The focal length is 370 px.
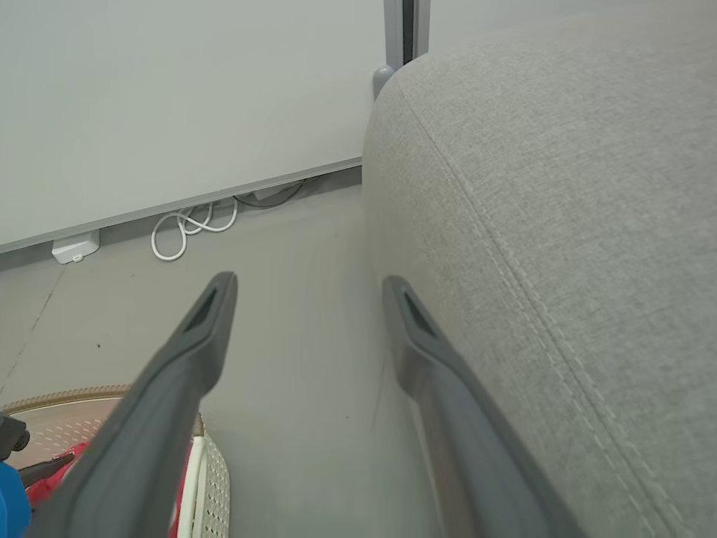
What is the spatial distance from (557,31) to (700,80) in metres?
0.137

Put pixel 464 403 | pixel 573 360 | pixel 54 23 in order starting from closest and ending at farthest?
pixel 464 403 → pixel 573 360 → pixel 54 23

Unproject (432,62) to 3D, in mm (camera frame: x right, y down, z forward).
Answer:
(68, -193, 345)

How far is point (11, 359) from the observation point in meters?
0.562

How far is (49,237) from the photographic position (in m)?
0.686

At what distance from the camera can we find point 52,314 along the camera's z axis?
625 millimetres

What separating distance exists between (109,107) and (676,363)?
0.733 meters

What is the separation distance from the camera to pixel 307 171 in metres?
0.730

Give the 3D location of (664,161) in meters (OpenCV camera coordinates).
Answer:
(0.146, -0.051, 0.186)

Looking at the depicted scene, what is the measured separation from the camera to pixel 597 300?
157 mm

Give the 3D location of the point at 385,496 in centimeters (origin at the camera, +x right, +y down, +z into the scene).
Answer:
(2.9, 25.5, 40.9)

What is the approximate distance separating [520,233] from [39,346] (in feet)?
2.541

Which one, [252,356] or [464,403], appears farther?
[252,356]

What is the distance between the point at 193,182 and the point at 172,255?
6.17 inches

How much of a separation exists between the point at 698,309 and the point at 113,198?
2.685ft

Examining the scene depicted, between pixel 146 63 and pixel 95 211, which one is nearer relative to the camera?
pixel 146 63

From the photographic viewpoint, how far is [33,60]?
47.2 centimetres

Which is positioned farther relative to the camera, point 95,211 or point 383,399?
point 95,211

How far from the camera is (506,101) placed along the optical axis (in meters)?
0.257

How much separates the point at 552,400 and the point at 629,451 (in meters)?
0.028

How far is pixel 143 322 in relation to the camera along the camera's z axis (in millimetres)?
595

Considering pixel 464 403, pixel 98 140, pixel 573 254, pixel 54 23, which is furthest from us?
pixel 98 140

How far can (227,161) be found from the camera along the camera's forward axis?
670 mm
